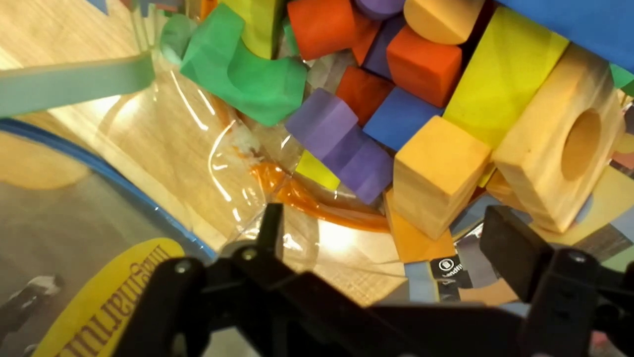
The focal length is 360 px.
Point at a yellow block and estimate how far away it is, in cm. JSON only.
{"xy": [520, 48], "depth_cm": 17.7}
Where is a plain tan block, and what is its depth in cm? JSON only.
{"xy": [551, 155], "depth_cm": 17.3}
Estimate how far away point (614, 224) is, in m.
0.19
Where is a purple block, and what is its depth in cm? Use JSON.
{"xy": [320, 123], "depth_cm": 22.3}
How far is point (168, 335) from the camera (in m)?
0.08
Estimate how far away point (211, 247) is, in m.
0.34
